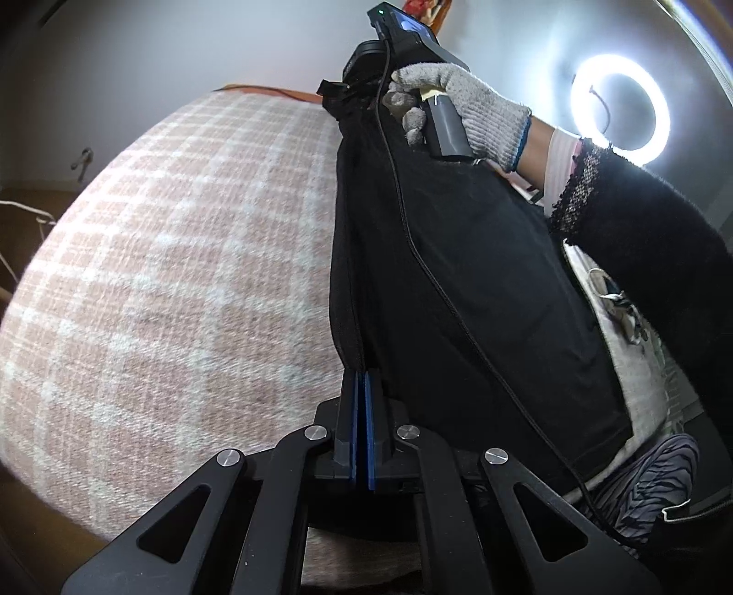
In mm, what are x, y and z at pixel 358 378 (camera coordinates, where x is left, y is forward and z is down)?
(2, 114, 31)

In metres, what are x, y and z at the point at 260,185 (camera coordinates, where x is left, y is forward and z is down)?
(0.079, 0.195, -0.094)

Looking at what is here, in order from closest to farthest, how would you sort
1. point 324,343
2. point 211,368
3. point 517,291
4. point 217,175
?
point 211,368 < point 324,343 < point 217,175 < point 517,291

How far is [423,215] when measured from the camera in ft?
0.794

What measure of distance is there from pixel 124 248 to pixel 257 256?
3.58 inches

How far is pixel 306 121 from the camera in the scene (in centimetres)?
29.5

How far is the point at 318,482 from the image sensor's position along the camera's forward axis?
6.2cm

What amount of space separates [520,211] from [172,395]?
0.465m

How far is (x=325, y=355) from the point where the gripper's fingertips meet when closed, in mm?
22

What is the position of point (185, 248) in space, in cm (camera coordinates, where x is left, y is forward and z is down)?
(10.6, 14.2, -3.4)

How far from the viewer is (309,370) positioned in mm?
130

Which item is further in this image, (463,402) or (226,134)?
(226,134)

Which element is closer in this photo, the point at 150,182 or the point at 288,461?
the point at 288,461

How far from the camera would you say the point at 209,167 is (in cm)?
18.8

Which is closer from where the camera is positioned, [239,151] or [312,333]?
[312,333]

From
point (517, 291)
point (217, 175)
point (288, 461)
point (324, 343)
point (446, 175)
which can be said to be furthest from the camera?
point (446, 175)

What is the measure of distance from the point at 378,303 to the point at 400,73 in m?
0.201

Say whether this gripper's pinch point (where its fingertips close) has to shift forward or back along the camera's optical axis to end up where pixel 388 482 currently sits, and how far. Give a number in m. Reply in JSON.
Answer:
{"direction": "back", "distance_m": 0.068}

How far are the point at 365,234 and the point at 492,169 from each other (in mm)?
419

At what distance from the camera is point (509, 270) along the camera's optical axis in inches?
9.77

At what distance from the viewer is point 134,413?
0.285ft

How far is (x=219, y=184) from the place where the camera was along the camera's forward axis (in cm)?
18.1

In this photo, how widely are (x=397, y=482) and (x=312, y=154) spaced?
272mm

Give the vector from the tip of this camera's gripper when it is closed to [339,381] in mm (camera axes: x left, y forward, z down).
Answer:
(11, 2, 3)

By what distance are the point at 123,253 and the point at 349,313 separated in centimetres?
14.5

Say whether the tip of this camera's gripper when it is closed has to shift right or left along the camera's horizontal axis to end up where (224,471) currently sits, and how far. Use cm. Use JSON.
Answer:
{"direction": "left", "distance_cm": 3.5}

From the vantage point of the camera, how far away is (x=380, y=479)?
0.062 metres
